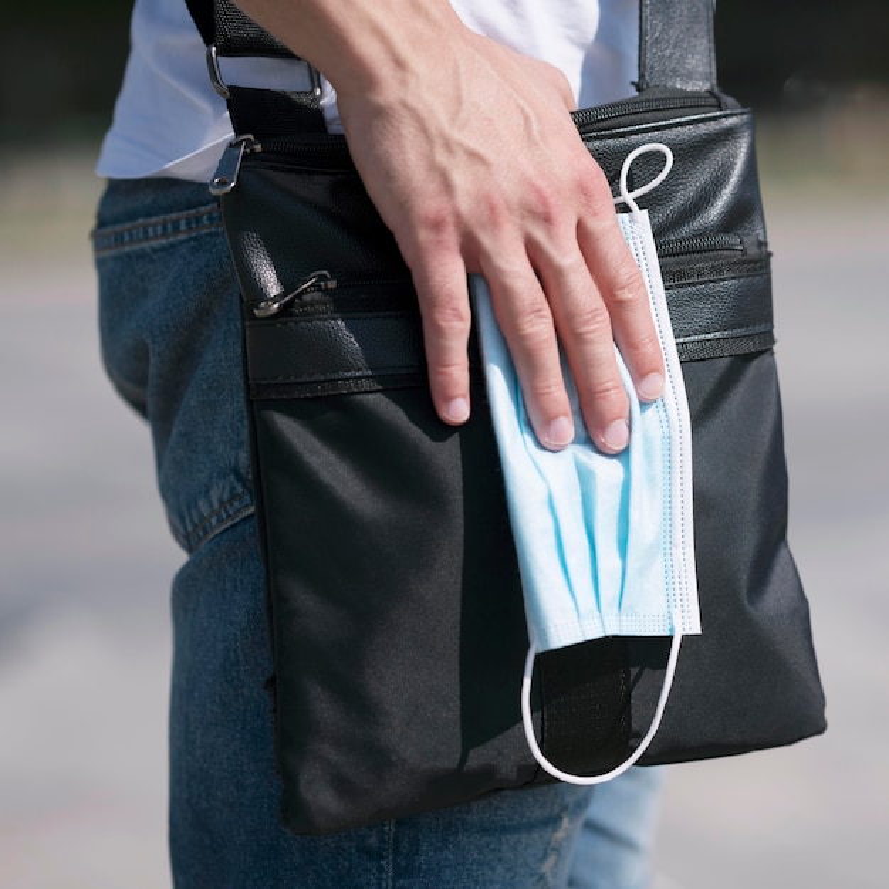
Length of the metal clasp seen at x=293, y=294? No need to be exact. 3 centimetres
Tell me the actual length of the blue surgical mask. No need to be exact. 25 centimetres
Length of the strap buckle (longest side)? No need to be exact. 5 centimetres
